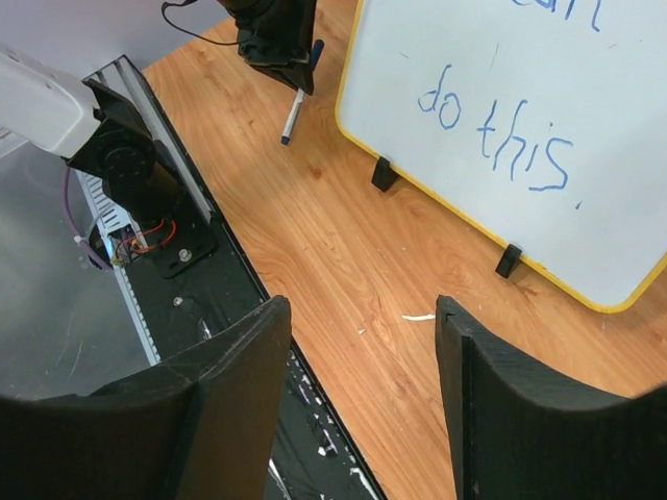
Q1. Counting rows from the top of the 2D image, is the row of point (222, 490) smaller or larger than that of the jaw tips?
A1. larger

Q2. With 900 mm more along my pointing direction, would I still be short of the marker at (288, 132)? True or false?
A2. false

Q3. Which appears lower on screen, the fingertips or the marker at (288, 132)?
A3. the fingertips

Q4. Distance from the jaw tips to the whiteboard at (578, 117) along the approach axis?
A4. ~20.5 cm

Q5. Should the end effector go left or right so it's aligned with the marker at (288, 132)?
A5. left

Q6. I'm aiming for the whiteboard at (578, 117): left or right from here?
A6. right

